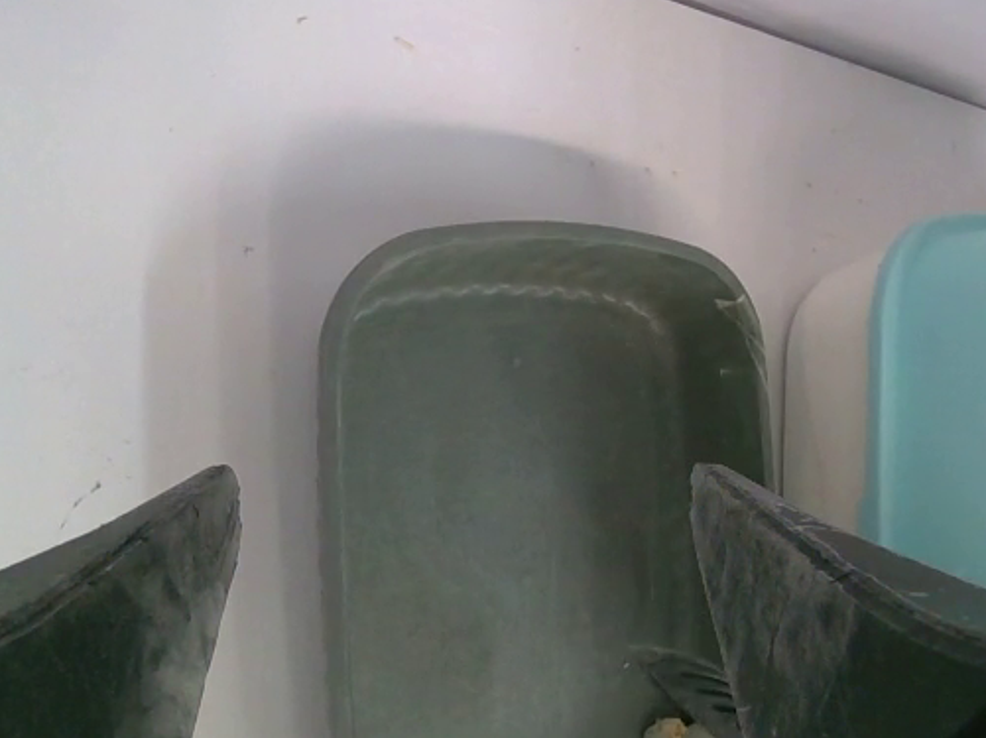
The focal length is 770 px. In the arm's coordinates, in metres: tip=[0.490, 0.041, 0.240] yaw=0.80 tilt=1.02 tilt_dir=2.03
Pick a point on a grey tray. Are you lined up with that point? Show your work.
Grey tray: pixel (508, 428)
Going straight down, the gripper lands at: (235, 459)
Error right in the picture ≈ 0.143 m
Error up in the picture ≈ 0.013 m
Picture right, in the arm's axes = (cos(yaw), sin(yaw)) = (cos(0.80), sin(0.80)) = (0.697, 0.717)
Picture up, in the arm's axes = (-sin(yaw), cos(yaw)) = (-0.717, 0.697)
Move = error right × picture right + error up × picture up = 0.143 × (0.697, 0.717) + 0.013 × (-0.717, 0.697) = (0.090, 0.112) m
Target = tip + move = (0.490, 0.041) + (0.090, 0.112) = (0.580, 0.153) m
Distance to move = √(0.090² + 0.112²) = 0.144 m
Lined up (within 0.02 m)? 0.144 ≥ 0.02, so no
